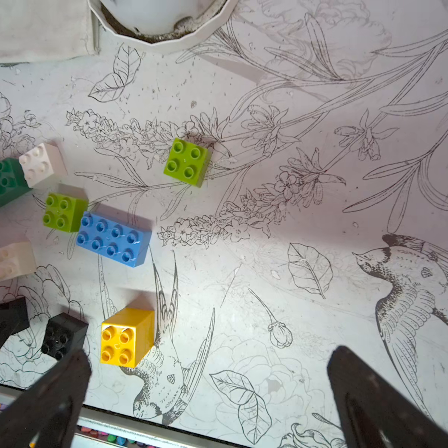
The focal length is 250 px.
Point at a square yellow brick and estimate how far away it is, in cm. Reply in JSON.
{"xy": [128, 329], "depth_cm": 20.8}
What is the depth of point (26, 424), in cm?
6.6
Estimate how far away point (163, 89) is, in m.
0.242
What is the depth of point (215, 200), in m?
0.232
